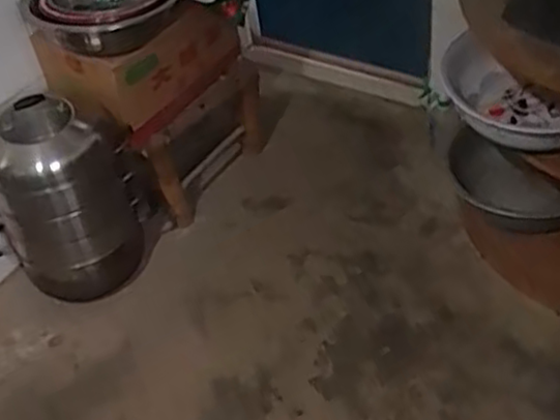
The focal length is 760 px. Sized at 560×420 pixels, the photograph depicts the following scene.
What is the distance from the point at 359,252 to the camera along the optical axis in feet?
5.93

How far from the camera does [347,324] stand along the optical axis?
5.487 ft

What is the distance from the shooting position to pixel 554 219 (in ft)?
5.11

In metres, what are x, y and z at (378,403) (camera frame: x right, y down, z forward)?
(0.200, 0.390, 1.553)

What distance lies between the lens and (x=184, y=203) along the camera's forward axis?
191.1 centimetres

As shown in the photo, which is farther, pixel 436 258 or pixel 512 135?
pixel 436 258

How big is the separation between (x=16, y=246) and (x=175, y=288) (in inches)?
14.41

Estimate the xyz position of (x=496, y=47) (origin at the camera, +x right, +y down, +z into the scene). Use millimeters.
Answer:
(400, -300, 1362)

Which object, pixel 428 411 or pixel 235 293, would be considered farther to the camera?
pixel 235 293

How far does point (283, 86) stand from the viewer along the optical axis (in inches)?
88.06

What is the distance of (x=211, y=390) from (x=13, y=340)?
0.52 metres

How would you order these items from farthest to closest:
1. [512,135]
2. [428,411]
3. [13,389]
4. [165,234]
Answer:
[165,234]
[13,389]
[428,411]
[512,135]

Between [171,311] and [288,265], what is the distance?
0.28 metres

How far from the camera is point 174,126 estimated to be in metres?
1.76

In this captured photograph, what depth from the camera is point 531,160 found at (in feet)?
5.04

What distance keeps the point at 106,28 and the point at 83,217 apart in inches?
15.58

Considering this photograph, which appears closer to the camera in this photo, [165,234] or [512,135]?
[512,135]

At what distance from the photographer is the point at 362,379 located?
158.5 centimetres

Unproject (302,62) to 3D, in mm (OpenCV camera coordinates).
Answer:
(68, -435, 2208)

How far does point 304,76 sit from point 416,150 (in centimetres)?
49.7

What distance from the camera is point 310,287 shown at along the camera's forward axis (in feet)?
5.66

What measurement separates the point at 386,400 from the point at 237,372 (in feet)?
1.03

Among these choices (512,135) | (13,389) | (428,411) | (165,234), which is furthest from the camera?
(165,234)
